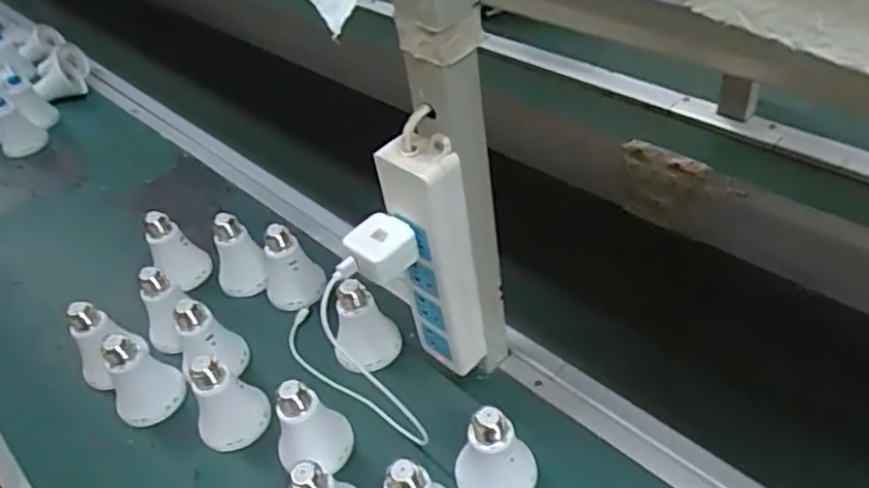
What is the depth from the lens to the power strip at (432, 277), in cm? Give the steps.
Edge pixels: (415, 138), (468, 372)
Real size across the view ≈ 18.7 cm
Size in pixels = √((468 - 415)² + (372 - 138)²) = 240 px
Focal length ≈ 670 px
Depth = focal length × real size / size in pixels = 670 × 18.7 / 240 = 52.2 cm
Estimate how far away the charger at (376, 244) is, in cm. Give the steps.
Edge pixels: (358, 272), (413, 229)
Real size across the view ≈ 4.9 cm
Size in pixels = √((413 - 358)² + (272 - 229)²) = 70 px
Depth = focal length × real size / size in pixels = 670 × 4.9 / 70 = 46.9 cm
